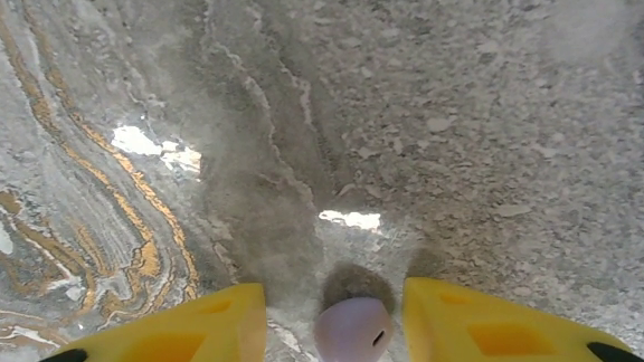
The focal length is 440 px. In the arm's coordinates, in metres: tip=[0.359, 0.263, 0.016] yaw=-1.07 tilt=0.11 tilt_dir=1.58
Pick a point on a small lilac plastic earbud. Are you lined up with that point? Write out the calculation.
Small lilac plastic earbud: pixel (354, 330)
Where the gripper would land: (335, 299)
Error right in the image ≈ 0.004 m
Error up in the image ≈ 0.000 m
Image right, in the arm's axes = (cos(yaw), sin(yaw)) = (cos(-1.07), sin(-1.07)) = (0.480, -0.877)
Image up, in the arm's axes = (-sin(yaw), cos(yaw)) = (0.877, 0.480)
Move = error right × image right + error up × image up = 0.004 × (0.480, -0.877) + 0.000 × (0.877, 0.480) = (0.002, -0.004) m
Goal = tip + move = (0.359, 0.263) + (0.002, -0.004) = (0.361, 0.259) m
Length of the move = √(0.002² + (-0.004)²) = 0.004 m
Lined up (within 0.02 m)? 0.004 < 0.02, so yes
